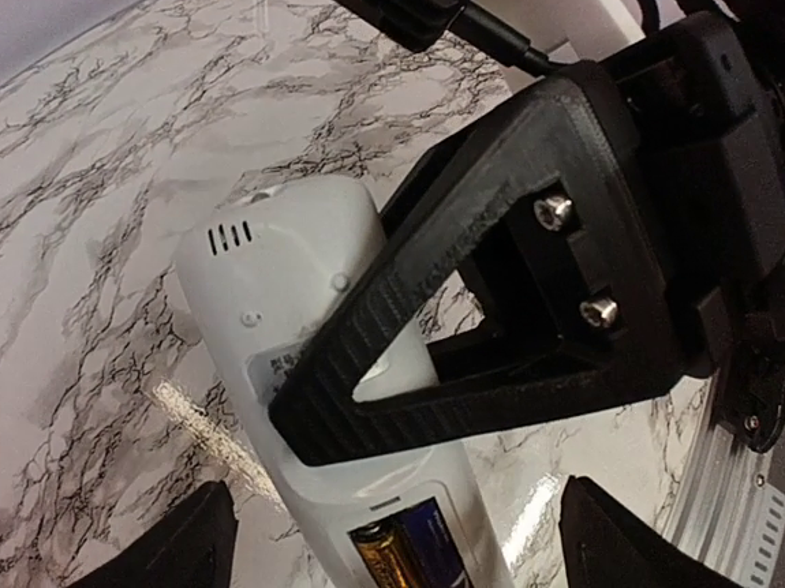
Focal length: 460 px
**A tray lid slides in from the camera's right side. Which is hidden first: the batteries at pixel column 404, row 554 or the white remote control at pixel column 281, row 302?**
the batteries

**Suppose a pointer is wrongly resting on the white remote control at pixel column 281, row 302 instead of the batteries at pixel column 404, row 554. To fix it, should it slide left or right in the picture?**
right

